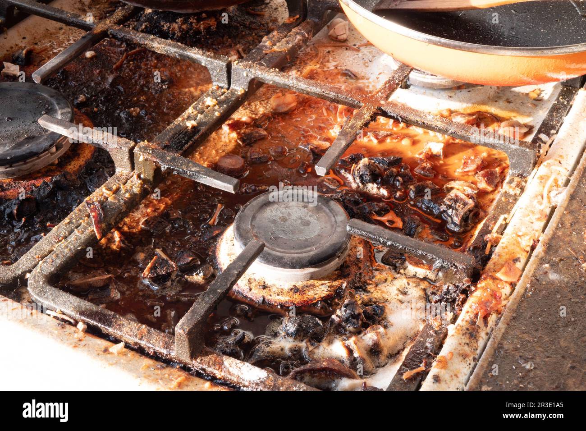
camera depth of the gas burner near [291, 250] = 59.8 centimeters
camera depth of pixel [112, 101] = 74.2 centimeters
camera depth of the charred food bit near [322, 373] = 53.6 centimeters
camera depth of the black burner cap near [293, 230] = 61.5 centimeters
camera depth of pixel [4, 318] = 54.6 centimeters
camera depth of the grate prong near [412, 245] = 57.0 centimeters
